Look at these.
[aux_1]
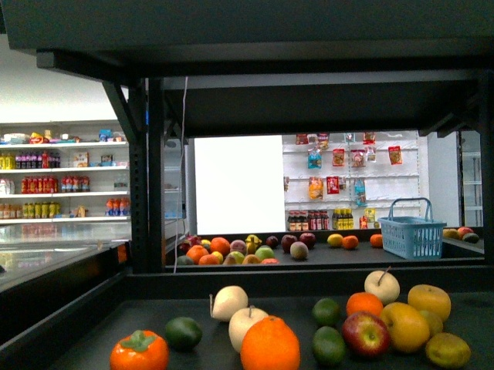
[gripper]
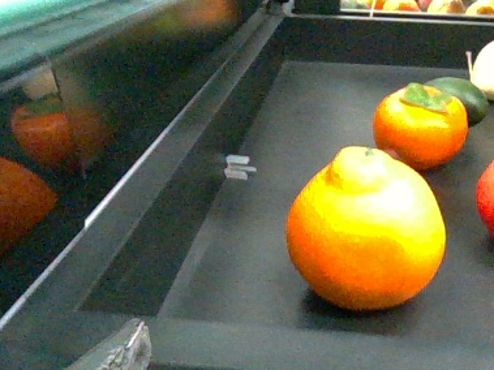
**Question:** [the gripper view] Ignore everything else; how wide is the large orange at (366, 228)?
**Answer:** 8.8 centimetres

